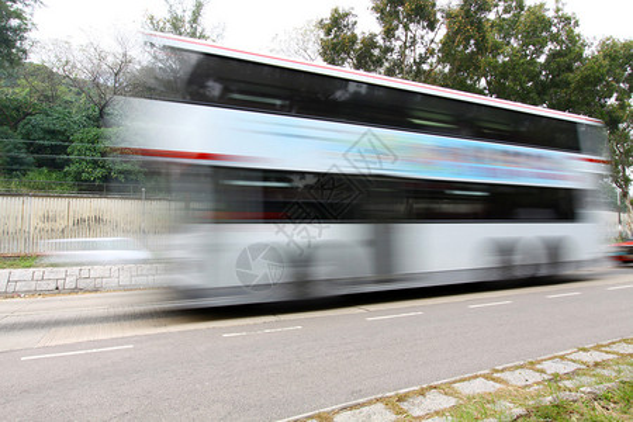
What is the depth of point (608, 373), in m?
3.611
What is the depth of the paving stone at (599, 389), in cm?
313.1
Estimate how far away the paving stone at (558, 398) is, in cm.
297.9
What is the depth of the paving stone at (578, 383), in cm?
338.1
